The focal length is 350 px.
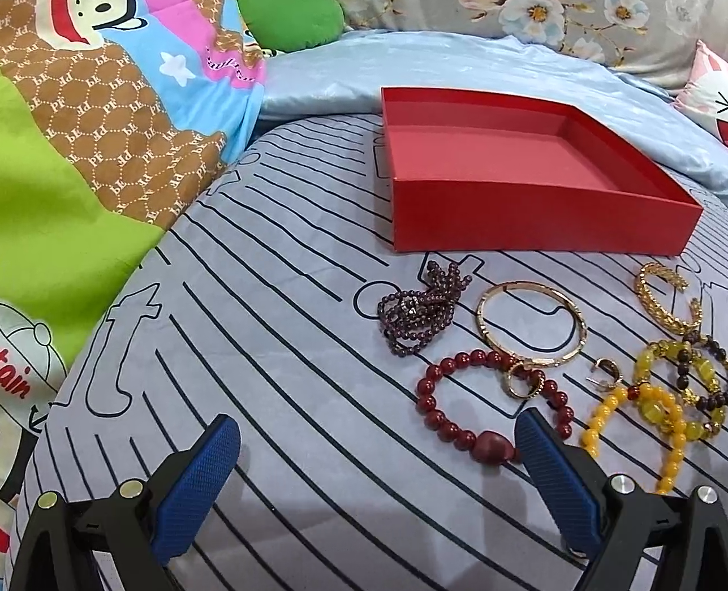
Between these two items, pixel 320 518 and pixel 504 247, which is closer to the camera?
pixel 320 518

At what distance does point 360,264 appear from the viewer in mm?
205

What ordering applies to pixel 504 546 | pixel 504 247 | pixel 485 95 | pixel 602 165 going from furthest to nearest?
pixel 485 95
pixel 602 165
pixel 504 247
pixel 504 546

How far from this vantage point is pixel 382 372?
153 mm

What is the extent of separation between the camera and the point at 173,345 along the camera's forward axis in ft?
0.551

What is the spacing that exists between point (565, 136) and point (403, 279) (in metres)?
0.339

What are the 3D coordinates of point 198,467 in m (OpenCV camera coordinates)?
(-0.047, 0.048, 0.082)

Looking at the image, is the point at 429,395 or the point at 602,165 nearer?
the point at 429,395

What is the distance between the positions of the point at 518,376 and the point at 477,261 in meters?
0.079

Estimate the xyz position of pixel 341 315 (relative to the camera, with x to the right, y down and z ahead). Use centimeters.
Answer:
(-1.1, 1.0, 17.8)

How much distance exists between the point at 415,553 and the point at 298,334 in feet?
0.375

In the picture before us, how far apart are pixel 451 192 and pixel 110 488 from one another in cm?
22.9

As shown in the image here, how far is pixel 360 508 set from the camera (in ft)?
0.370

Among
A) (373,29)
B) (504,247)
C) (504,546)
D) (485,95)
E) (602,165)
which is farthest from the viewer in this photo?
(373,29)

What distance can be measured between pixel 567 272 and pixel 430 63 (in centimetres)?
52.2

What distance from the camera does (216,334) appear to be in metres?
0.172

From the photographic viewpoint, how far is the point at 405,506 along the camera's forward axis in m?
0.112

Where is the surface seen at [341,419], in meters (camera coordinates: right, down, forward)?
(-0.009, 0.052, 0.139)

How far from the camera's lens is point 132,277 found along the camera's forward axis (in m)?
0.209

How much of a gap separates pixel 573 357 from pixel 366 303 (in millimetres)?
112

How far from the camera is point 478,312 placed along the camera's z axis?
0.171m

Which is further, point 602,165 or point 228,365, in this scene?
point 602,165

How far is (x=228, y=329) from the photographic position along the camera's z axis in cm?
17.5
